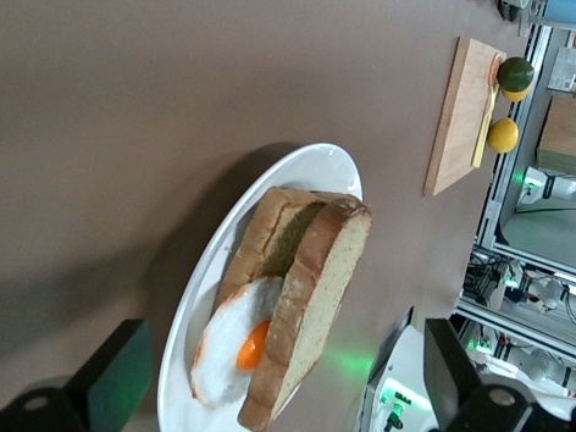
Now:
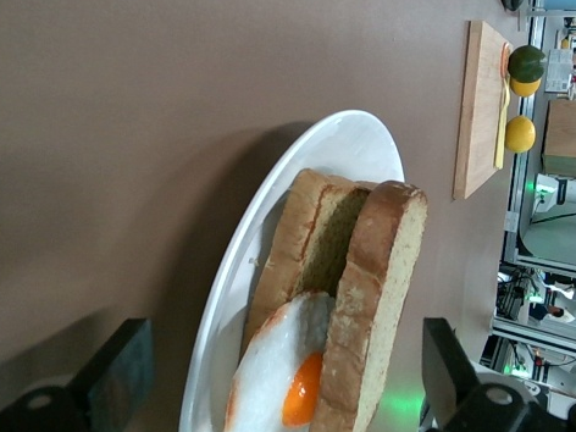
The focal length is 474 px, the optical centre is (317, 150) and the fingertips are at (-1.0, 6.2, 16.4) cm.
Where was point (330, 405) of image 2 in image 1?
[270, 359]
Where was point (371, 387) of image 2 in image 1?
[306, 349]
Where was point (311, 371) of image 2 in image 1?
[261, 333]
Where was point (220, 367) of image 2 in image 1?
[196, 322]
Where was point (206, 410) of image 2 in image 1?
[181, 352]
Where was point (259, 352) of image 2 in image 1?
[223, 316]
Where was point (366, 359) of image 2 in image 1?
[299, 330]
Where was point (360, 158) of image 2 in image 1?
[323, 174]
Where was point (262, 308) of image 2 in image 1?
[230, 284]
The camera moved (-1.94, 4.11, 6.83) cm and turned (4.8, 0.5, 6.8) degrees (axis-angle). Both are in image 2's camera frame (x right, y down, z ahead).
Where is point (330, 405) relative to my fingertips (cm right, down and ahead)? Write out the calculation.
Match in image 1: (270, 359)
Lens distortion: small
Corrected for the turn = (270, 359) rotated by (-4.8, -0.5, -6.8) degrees = (292, 413)
Disparity in x = 292 − 330 = -38 px
Pixels from centre = 292 − 317 = -25 px
Depth = (focal length × move right − pixels from centre × move ahead) ÷ disparity = (474 × (-1.94) − (-25) × 6.83) ÷ (-38) = (-919.56 − (-170.75)) ÷ (-38) = -748.81 ÷ (-38) = 19.7 cm
Right of the camera = (x − centre x) × depth ÷ focal length = (330 − 317) × 19.7 ÷ 474 = 0.5 cm
Down from the camera = (y − centre y) × depth ÷ focal length = (405 − 150) × 19.7 ÷ 474 = 10.6 cm
From the fingertips = (right, down, depth) − fingertips = (0.5, 10.6, 19.7) − (-1.0, 6.2, 16.4) = (1.5, 4.4, 3.3) cm
If I closed now, would that point be between the fingertips? no
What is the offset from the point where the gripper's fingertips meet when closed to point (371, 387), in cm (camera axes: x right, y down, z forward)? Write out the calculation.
Match in image 1: (306, 349)
Lens distortion: small
Corrected for the turn = (306, 349) rotated by (-4.8, -0.5, -6.8) degrees = (328, 398)
Disparity in x = 328 − 371 = -43 px
Pixels from centre = 328 − 317 = 11 px
Depth = (focal length × move right − pixels from centre × move ahead) ÷ disparity = (474 × (-1.94) − 11 × 6.83) ÷ (-43) = (-919.56 − 75.13) ÷ (-43) = -994.69 ÷ (-43) = 23.1 cm
Right of the camera ≈ 2.7 cm
Down from the camera ≈ 11.7 cm
From the fingertips = (right, down, depth) − fingertips = (2.7, 11.7, 23.1) − (-1.0, 6.2, 16.4) = (3.7, 5.5, 6.7) cm
If I closed now, would that point be between the fingertips? no
